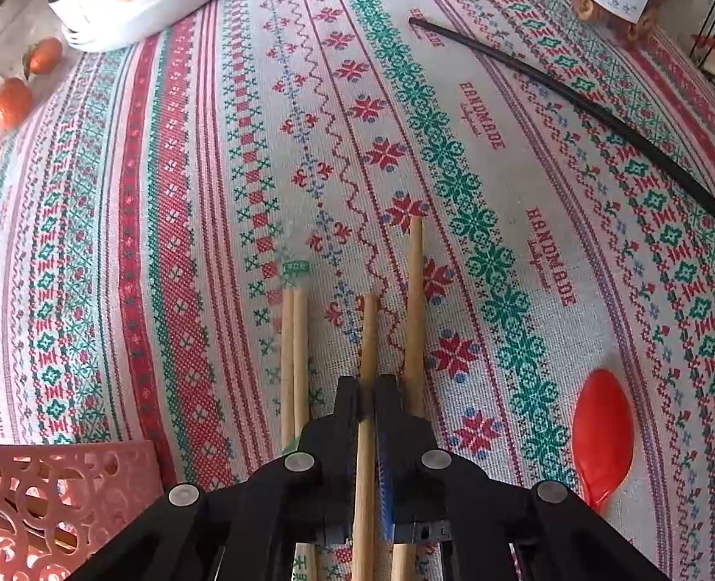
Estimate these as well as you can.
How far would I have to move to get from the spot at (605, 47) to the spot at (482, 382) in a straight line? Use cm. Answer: 21.6 centimeters
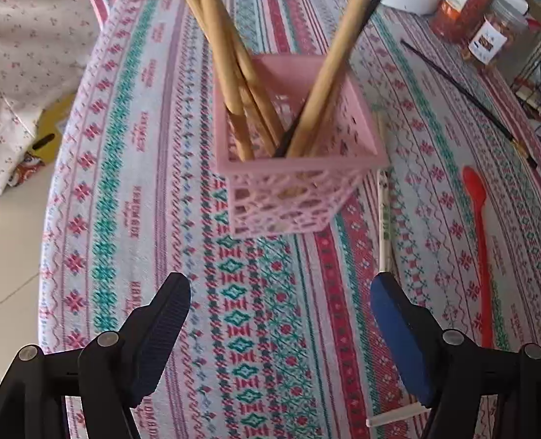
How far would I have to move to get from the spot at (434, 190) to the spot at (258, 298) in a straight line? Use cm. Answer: 18.2 centimeters
